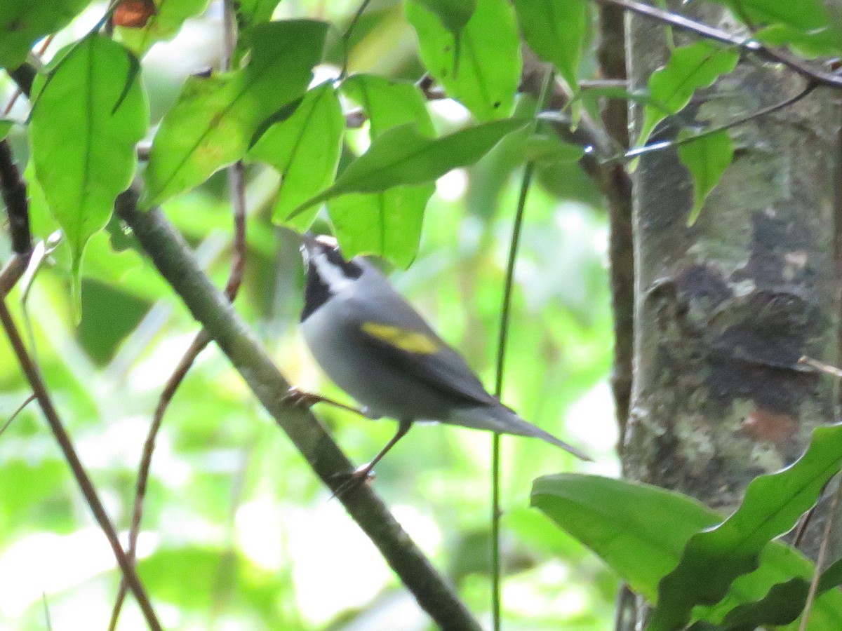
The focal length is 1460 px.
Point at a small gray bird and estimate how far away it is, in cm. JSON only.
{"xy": [392, 353], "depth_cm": 47.1}
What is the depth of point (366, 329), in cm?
47.6
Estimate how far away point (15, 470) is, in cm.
58.3
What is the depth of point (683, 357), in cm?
33.2
